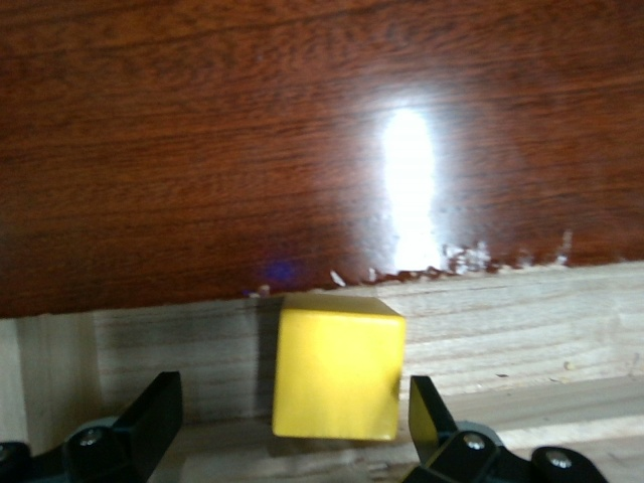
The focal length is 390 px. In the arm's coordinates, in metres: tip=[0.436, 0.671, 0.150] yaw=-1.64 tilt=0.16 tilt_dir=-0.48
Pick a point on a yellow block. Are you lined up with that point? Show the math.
Yellow block: at (340, 344)
Going straight down, the gripper lands at: (298, 384)
Error right in the picture ≈ 0.016 m
Error up in the picture ≈ 0.019 m
Picture right, in the arm's axes = (cos(yaw), sin(yaw)) = (cos(-1.64), sin(-1.64)) = (-0.069, -0.998)
Picture up, in the arm's axes = (-sin(yaw), cos(yaw)) = (0.998, -0.069)
Move = error right × picture right + error up × picture up = 0.016 × (-0.069, -0.998) + 0.019 × (0.998, -0.069) = (0.018, -0.017) m
New position = tip + move = (0.436, 0.671) + (0.018, -0.017) = (0.454, 0.654) m
Length of the move = √(0.018² + (-0.017)²) = 0.025 m
Lined up (within 0.02 m)? 0.025 ≥ 0.02, so no
